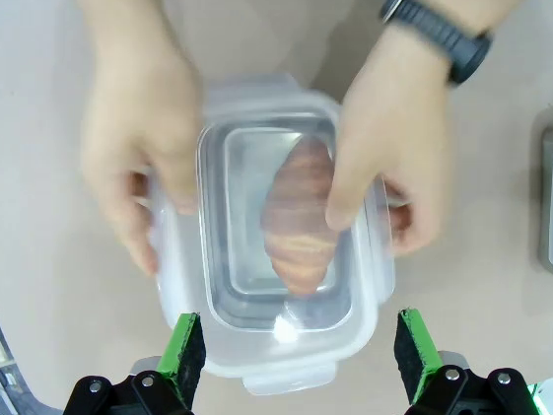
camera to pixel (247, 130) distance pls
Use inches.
11.3 in
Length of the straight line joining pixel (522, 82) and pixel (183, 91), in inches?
13.0 in
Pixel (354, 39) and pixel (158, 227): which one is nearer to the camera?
pixel (158, 227)
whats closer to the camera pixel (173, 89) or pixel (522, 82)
pixel (173, 89)
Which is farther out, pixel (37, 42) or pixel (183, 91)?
pixel (37, 42)
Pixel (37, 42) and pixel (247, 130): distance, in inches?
10.6 in
